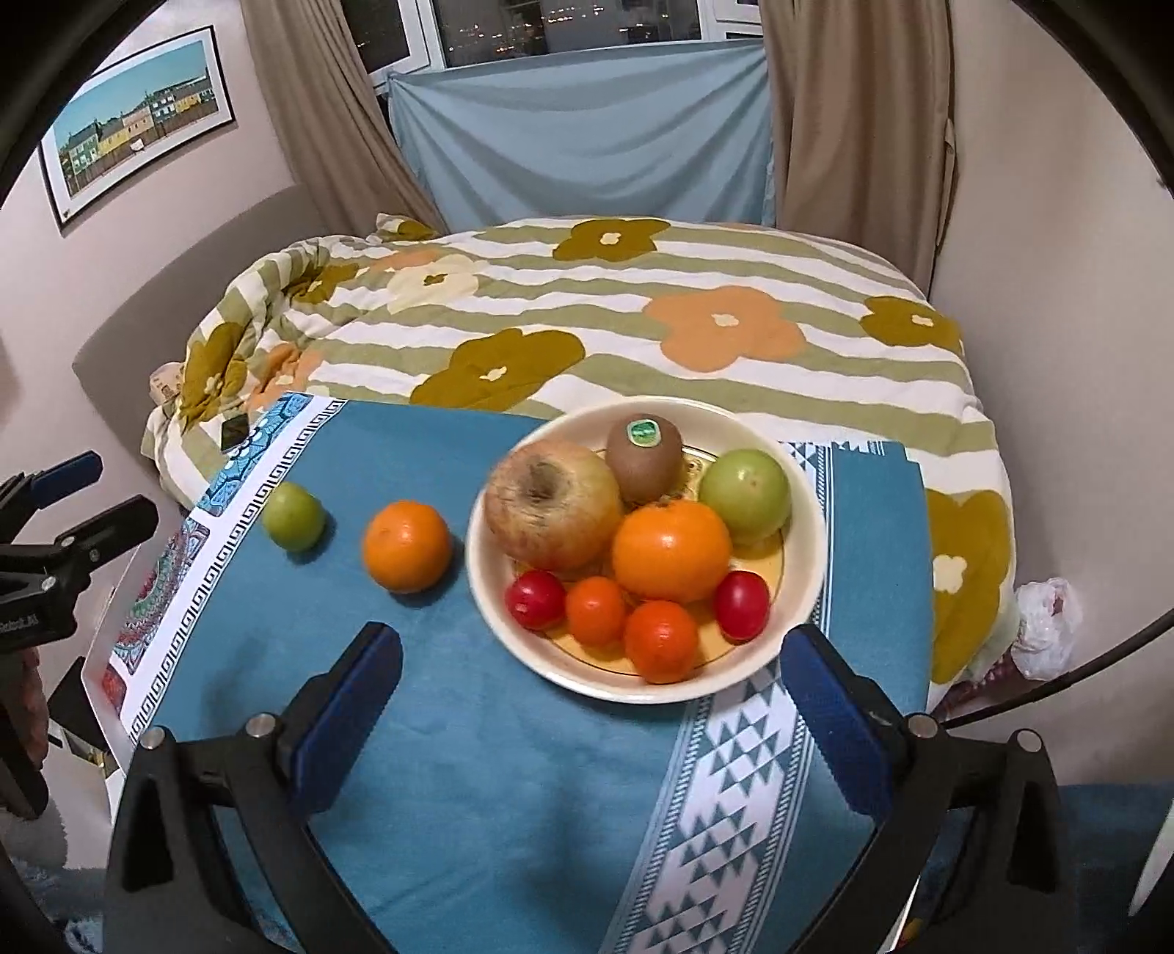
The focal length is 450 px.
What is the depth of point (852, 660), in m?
0.204
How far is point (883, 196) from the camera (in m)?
0.866
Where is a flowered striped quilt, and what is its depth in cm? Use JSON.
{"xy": [624, 309], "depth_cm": 77.4}
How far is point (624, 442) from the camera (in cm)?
26.9
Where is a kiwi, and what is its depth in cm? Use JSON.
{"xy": [644, 457], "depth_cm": 26.2}
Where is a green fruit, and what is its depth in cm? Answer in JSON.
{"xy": [294, 516], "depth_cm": 27.7}
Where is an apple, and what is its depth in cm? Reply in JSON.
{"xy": [552, 508], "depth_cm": 22.0}
